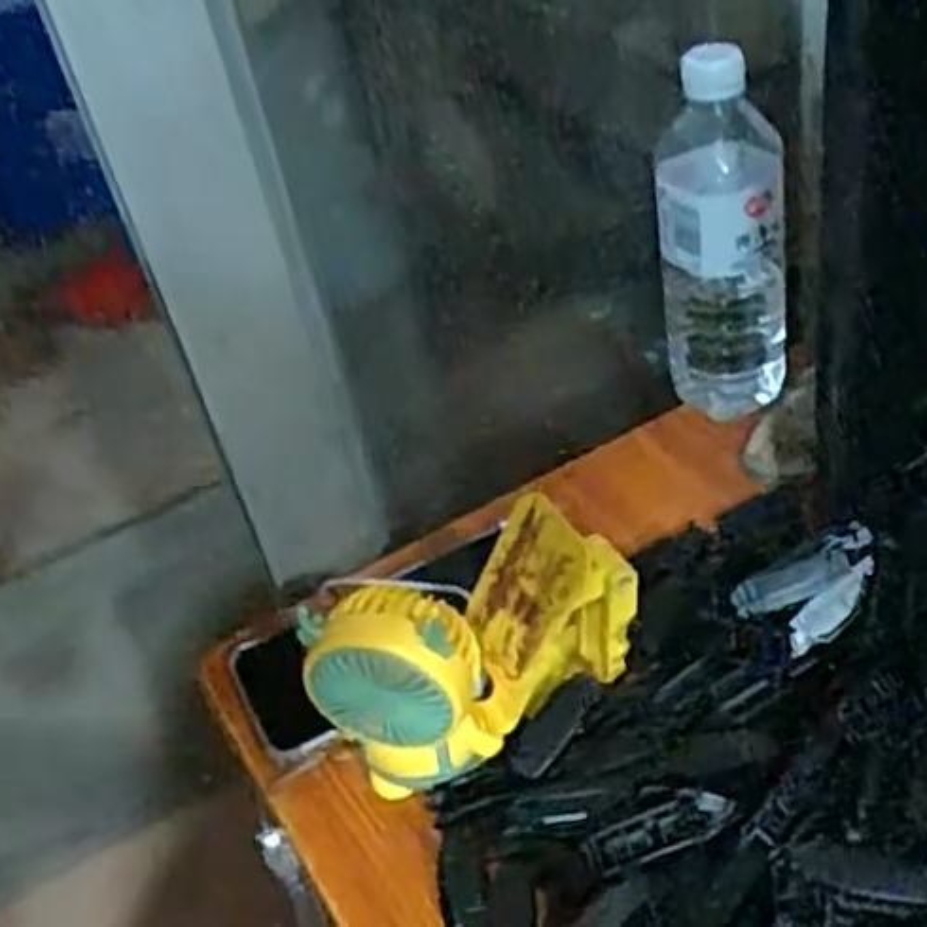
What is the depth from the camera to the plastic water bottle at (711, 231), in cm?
65.6
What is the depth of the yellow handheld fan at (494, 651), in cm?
48.9
